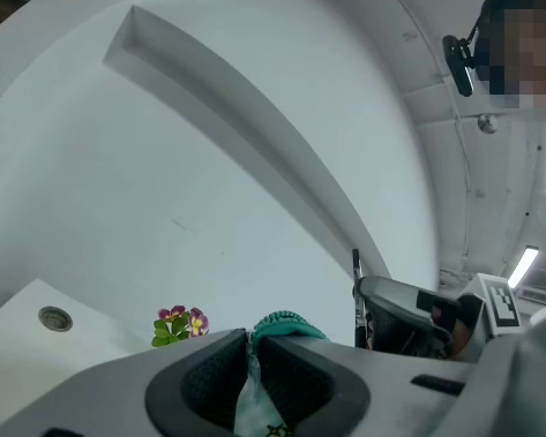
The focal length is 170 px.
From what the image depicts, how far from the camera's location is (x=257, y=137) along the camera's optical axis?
2.122ft

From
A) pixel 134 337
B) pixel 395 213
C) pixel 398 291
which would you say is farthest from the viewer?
pixel 395 213

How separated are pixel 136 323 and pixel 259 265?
475 millimetres

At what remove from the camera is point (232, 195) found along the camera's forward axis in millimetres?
589

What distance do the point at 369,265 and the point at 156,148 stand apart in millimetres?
1329

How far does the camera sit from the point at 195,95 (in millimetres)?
513

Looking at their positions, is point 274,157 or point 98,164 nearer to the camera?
point 98,164

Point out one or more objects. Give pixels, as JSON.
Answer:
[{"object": "pouch fabric", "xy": [259, 428]}]

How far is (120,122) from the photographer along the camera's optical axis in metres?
0.38

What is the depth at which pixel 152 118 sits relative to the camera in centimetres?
43.9

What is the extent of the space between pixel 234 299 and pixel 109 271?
17.01 inches

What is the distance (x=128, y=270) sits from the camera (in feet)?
1.29

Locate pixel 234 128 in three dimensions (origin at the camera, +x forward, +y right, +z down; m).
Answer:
(0.595, -0.130, -0.328)

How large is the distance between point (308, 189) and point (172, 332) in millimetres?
727

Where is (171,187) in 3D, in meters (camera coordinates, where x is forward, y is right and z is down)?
(0.476, -0.303, -0.102)

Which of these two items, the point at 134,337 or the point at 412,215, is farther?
the point at 412,215

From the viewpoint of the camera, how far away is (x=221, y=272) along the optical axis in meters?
0.56

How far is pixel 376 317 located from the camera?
6.02 inches
